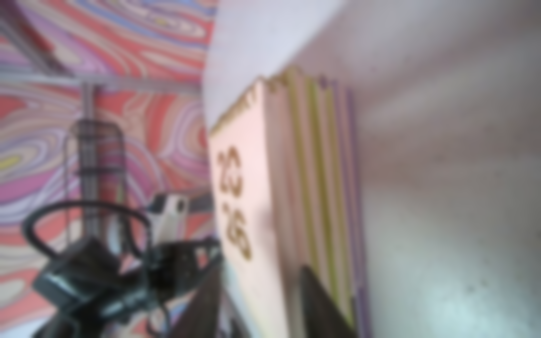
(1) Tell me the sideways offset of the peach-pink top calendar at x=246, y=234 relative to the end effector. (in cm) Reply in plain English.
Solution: To be in line with the peach-pink top calendar at x=246, y=234, the fingertips should slide 1.3 cm left.
